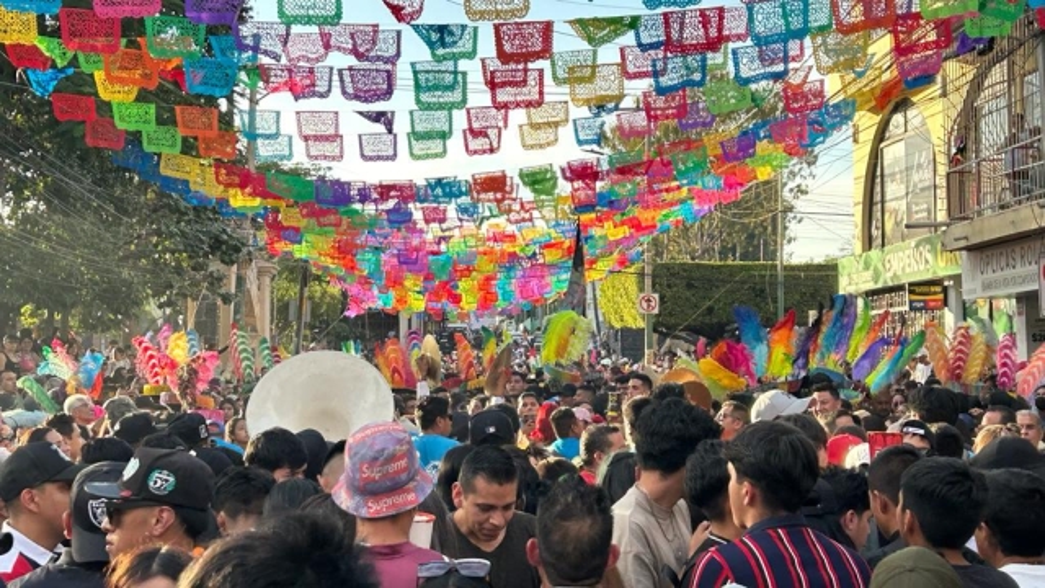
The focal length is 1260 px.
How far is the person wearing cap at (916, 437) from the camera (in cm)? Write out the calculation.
Edge pixels: (900, 425), (934, 443)
True size ≈ 23.5 cm
Apparent size = √((934 − 900)² + (443 − 425)²) = 38 px
Distance from the camera = focal length × true size ÷ apparent size = 1260 × 23.5 ÷ 38 = 779.2 cm
